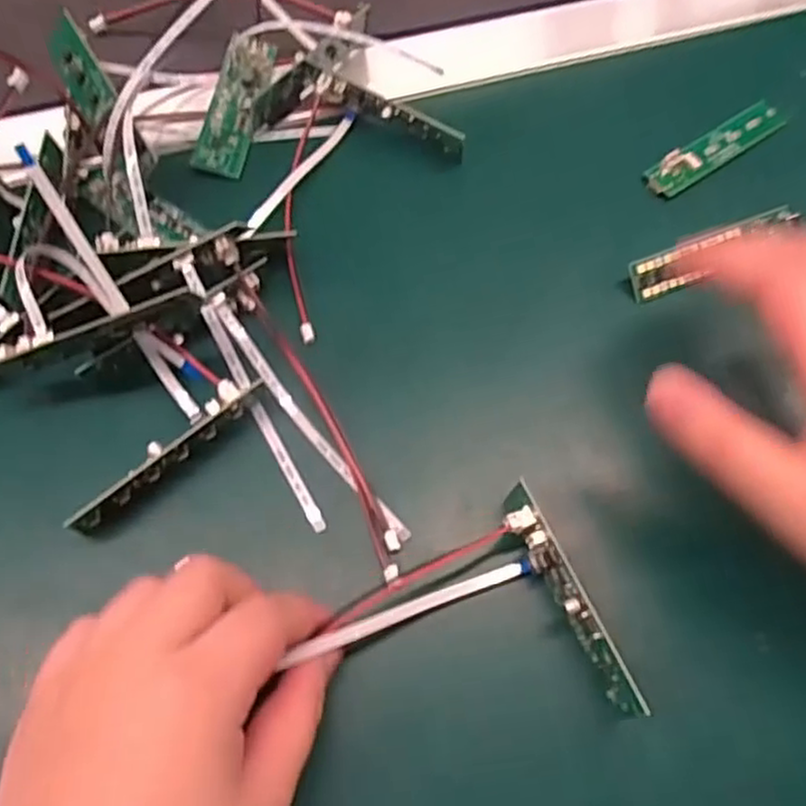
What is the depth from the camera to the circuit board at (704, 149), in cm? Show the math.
Edge pixels: (649, 189), (777, 108)
Physical size across the line of sight ≈ 7.2 cm
Size in pixels = √((777 - 649)² + (189 - 108)²) = 151 px
Focal length ≈ 720 px
Depth = focal length × physical size / size in pixels = 720 × 7.2 / 151 = 34.3 cm
